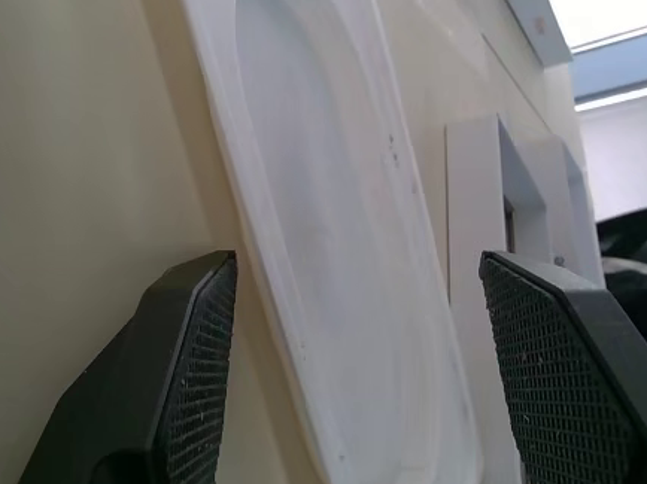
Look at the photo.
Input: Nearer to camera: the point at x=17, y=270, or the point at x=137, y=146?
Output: point at x=17, y=270
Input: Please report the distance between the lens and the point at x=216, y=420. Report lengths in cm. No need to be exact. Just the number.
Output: 9
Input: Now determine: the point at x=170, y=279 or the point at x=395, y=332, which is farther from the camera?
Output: point at x=395, y=332
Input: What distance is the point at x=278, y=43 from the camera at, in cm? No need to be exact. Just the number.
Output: 14
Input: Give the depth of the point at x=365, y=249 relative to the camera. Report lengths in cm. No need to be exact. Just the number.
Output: 16
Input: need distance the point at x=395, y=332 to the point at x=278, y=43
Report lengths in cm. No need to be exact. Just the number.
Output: 8
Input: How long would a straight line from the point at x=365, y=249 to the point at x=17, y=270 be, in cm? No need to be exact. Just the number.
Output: 10
